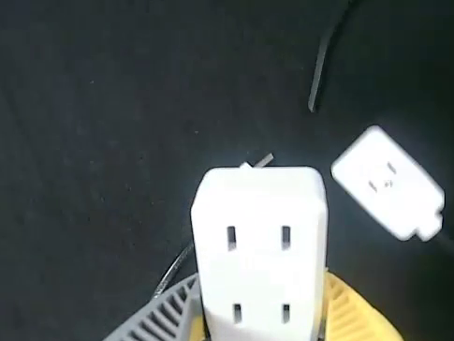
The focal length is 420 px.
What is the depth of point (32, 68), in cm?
23.8
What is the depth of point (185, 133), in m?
0.228
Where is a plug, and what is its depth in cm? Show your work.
Pixel: (373, 170)
Endpoints: (350, 146), (437, 232)
Apparent size = sqrt((437 - 350)^2 + (232 - 146)^2) = 122 px
Physical size: about 5.8 cm
Depth = focal length * physical size / apparent size = 420 * 5.8 / 122 = 20.0 cm
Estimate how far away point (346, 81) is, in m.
0.215
